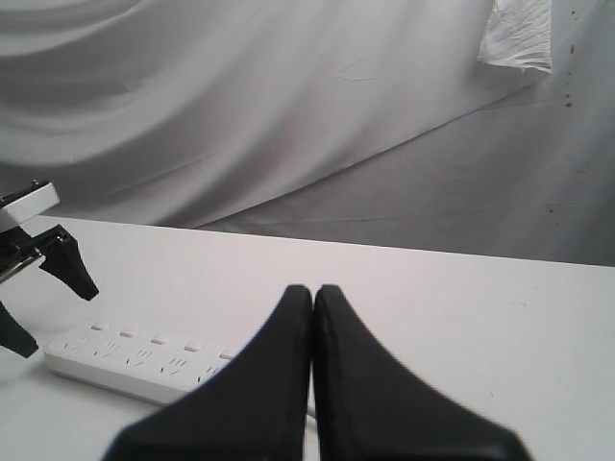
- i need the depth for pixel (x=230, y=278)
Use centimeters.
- Roughly 67.6cm from the viewpoint.
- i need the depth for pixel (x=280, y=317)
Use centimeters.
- Roughly 9.8cm from the viewpoint.
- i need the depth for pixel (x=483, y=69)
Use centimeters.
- Roughly 109.0cm from the viewpoint.
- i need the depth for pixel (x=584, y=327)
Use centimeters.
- Roughly 51.8cm from the viewpoint.
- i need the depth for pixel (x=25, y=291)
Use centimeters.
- Roughly 67.8cm from the viewpoint.
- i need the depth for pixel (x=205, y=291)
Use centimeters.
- Roughly 64.1cm from the viewpoint.
